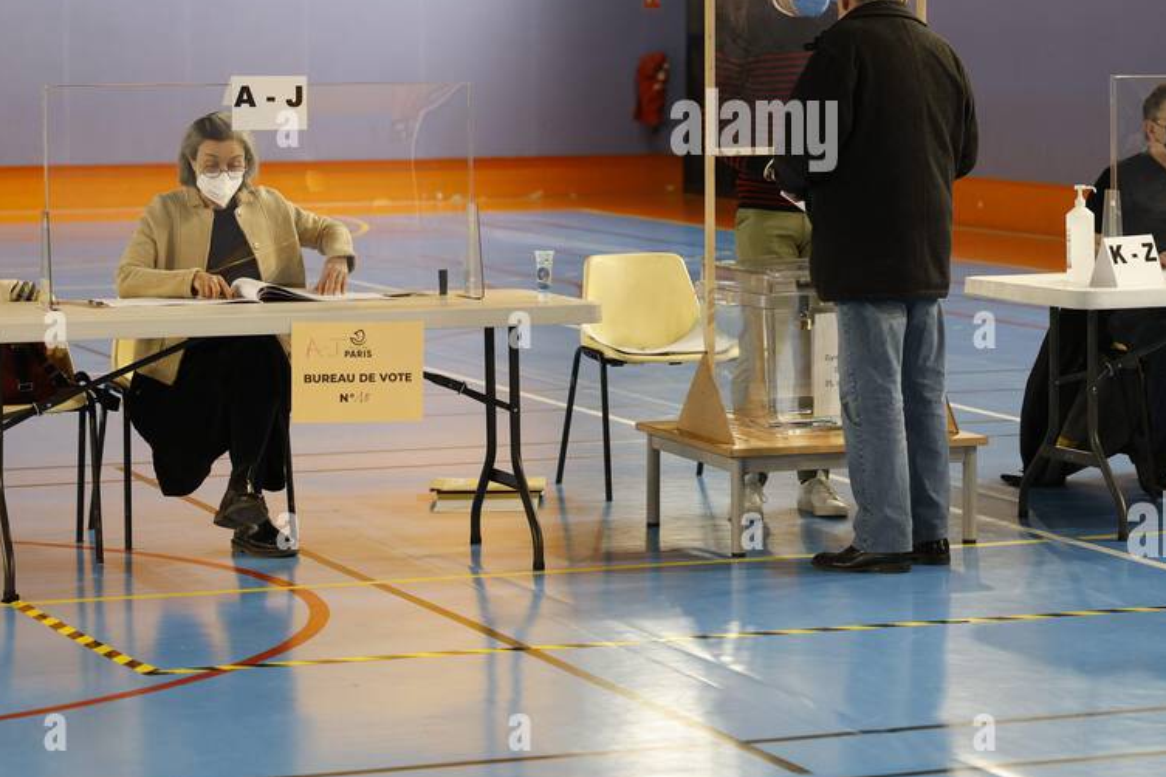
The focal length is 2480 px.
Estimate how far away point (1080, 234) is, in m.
8.15
